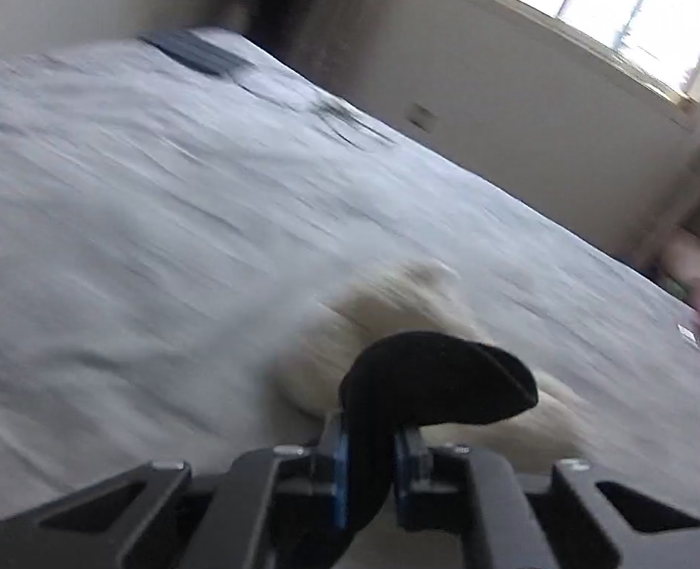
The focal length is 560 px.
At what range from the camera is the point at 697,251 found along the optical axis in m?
1.808

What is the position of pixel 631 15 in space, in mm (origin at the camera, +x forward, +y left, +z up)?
(2000, -1219, 1183)

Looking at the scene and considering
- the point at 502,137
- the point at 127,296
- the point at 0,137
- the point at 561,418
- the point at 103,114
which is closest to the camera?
the point at 561,418

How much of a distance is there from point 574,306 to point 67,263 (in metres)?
0.808

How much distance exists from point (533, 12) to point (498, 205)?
1.344m

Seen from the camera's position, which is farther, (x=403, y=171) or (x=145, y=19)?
(x=145, y=19)

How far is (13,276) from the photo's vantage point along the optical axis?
44.8cm

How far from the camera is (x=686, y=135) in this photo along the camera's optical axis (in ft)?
6.383

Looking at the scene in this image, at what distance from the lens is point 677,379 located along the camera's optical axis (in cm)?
88.4

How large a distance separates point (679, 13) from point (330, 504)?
103.16 inches

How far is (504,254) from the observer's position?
0.986 meters

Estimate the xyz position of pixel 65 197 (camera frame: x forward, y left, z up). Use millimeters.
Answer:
(581, 329, 101)

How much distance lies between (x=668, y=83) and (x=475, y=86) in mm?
884

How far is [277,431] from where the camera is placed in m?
0.445

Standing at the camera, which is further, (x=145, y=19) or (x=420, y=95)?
(x=420, y=95)

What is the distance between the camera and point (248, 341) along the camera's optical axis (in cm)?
52.0

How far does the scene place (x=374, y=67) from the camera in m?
2.302

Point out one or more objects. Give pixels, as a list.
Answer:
- black sleeve (434,374)
